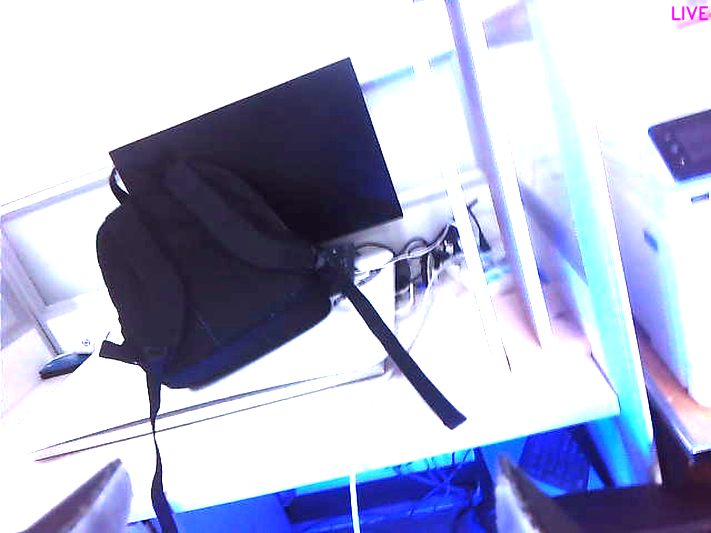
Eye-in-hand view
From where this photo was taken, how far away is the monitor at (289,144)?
100.5 cm
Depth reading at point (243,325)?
83.0 cm
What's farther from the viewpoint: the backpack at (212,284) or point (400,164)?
point (400,164)
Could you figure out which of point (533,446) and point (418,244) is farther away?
point (418,244)
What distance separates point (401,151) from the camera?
113.9 cm
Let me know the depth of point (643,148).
55.0 cm
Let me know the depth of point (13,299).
124.5 cm
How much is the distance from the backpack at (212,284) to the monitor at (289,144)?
32.2 cm
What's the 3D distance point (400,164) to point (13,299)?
99.8 cm
